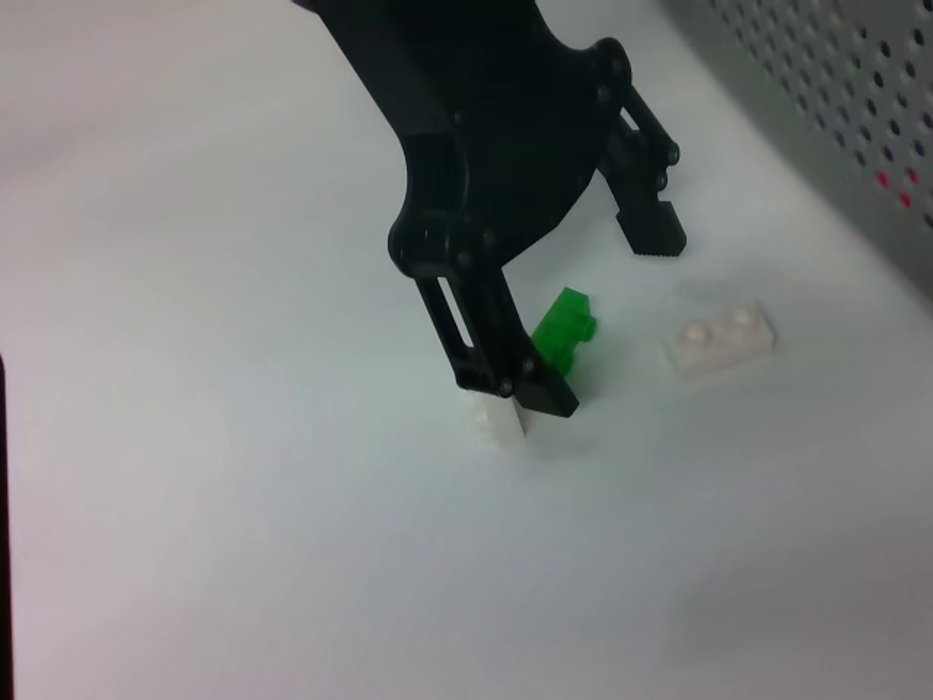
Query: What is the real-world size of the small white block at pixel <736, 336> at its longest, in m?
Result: 0.033
